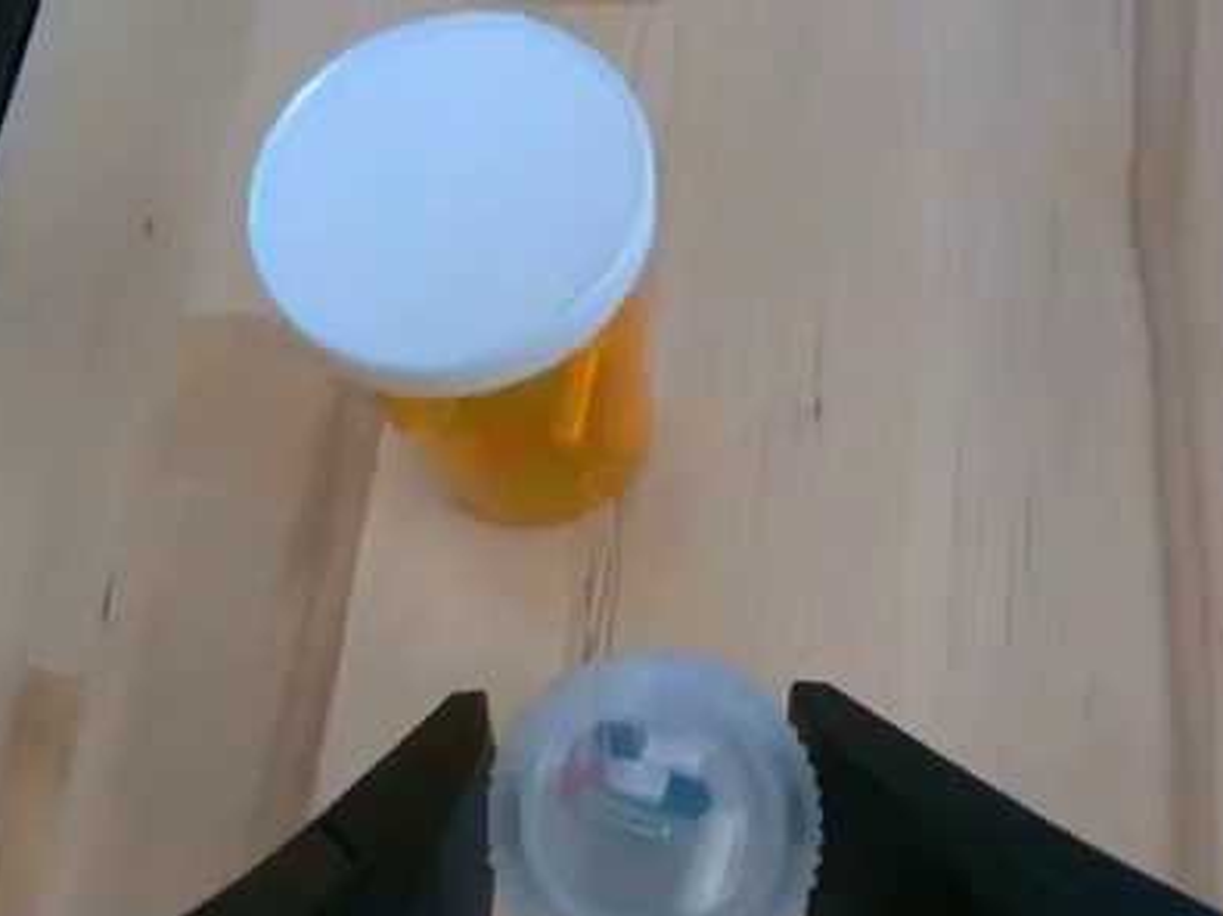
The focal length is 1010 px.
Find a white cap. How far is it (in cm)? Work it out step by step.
Position in the image: (451, 184)
Opposite edges: (249, 203), (653, 203)
Apparent span = 653 − 249 = 404 px
Real span ≈ 4.4 cm
Depth = focal length × real span / apparent span = 1010 × 4.4 / 404 = 11.0 cm
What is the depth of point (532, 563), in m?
0.164
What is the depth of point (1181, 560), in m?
0.149
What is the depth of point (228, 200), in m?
0.191
